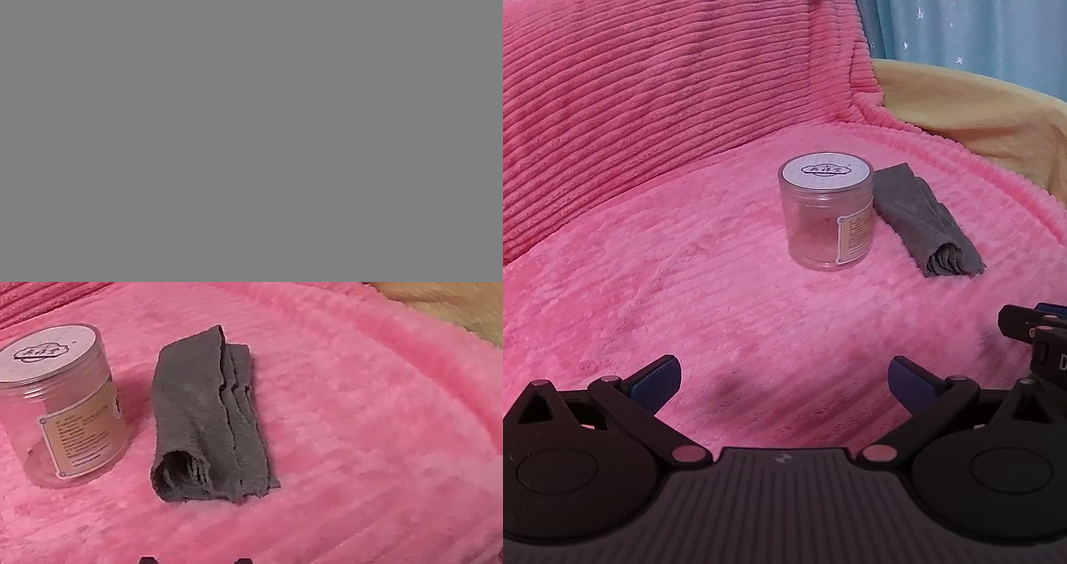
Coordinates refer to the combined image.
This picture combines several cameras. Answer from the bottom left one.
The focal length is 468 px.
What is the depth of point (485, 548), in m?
0.210
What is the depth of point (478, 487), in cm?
23.5
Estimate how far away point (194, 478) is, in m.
0.276
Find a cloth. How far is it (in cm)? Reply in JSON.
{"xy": [211, 419], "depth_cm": 29.2}
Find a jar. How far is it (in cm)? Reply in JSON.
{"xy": [57, 406], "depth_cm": 27.8}
